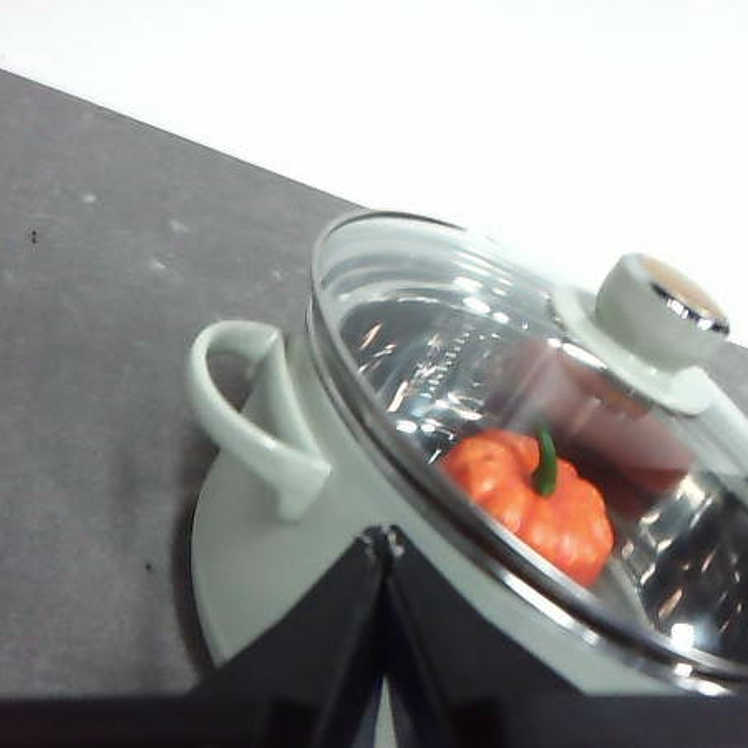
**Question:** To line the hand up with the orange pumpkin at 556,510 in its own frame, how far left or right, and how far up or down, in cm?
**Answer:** The sideways and vertical offset from the gripper's axis to the orange pumpkin at 556,510 is 6.9 cm to the right and 7.3 cm down.

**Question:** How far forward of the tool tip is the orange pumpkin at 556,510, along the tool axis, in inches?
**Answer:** 5.8 in forward.

